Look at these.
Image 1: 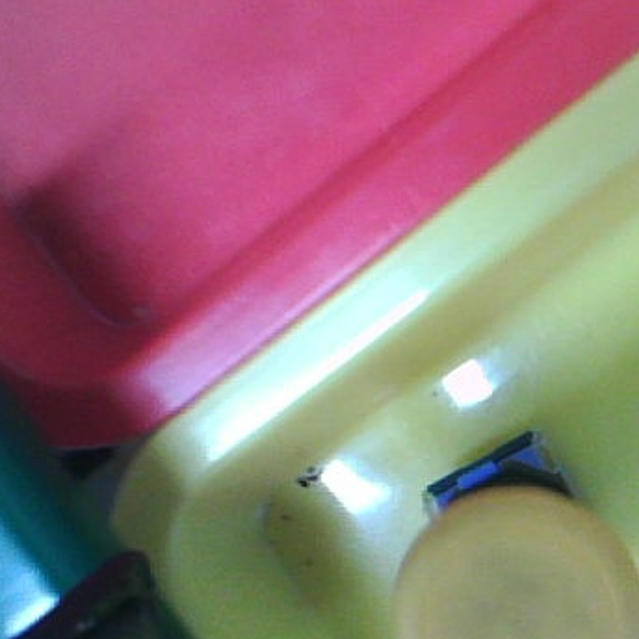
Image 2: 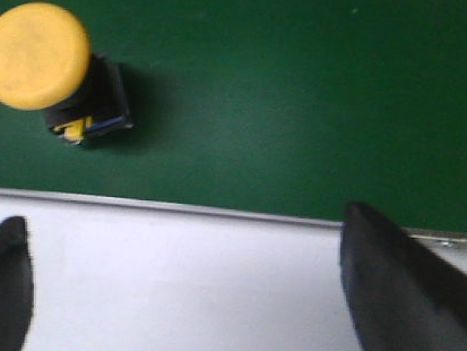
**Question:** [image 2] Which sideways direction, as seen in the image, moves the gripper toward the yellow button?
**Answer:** Left

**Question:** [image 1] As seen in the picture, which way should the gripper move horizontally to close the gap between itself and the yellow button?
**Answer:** Right

